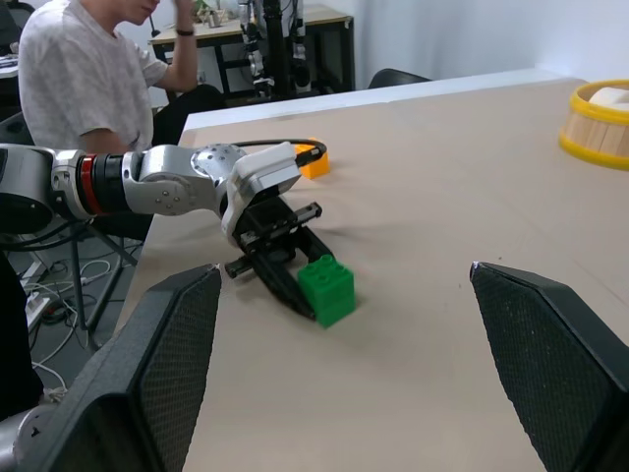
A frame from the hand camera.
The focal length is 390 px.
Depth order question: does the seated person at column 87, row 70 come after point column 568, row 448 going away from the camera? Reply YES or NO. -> YES.
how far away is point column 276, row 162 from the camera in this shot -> 30.5 cm.
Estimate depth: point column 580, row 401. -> 6.3 cm.
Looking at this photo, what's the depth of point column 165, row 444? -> 6.6 cm.
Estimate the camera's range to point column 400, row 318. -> 30.2 cm.
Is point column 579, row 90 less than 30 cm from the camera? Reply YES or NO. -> NO.
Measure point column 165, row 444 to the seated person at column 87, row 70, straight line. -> 101.5 cm.
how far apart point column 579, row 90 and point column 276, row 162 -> 50.8 cm.
